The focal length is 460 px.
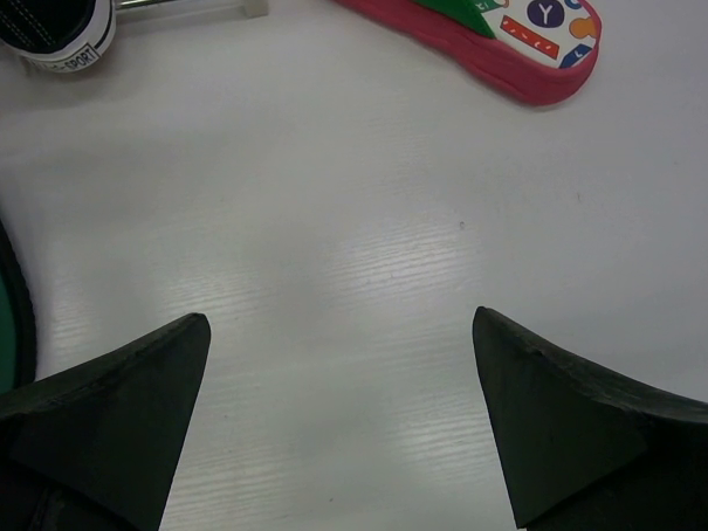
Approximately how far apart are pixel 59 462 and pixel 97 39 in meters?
0.29

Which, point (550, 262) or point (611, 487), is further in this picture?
point (550, 262)

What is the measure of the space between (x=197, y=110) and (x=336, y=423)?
23.4 centimetres

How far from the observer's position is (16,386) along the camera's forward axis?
281 millimetres

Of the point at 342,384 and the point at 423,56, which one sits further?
the point at 423,56

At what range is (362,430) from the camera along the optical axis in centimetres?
30.2

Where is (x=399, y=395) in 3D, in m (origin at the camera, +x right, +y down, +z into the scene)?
(0.030, 0.087, 0.307)

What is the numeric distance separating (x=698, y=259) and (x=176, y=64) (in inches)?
15.92

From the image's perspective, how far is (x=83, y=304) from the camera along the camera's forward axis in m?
0.30

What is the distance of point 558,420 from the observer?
88mm

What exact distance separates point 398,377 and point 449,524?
0.328ft

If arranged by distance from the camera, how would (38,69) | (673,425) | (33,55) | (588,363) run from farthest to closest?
(38,69) → (33,55) → (588,363) → (673,425)

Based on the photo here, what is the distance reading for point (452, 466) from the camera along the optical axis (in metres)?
0.30

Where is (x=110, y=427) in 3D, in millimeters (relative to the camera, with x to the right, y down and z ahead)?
(-48, 32, 90)

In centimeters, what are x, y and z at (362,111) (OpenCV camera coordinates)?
(0.6, -11.0, 33.1)

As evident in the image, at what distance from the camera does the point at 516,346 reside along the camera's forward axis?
110 millimetres

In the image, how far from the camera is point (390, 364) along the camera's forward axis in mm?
310

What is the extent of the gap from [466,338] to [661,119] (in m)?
0.23

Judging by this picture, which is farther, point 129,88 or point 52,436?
point 129,88

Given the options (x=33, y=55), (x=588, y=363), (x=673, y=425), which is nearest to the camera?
(x=673, y=425)

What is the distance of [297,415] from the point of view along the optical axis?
30.1 centimetres

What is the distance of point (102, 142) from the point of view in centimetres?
31.4

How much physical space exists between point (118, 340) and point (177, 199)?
10.0 cm
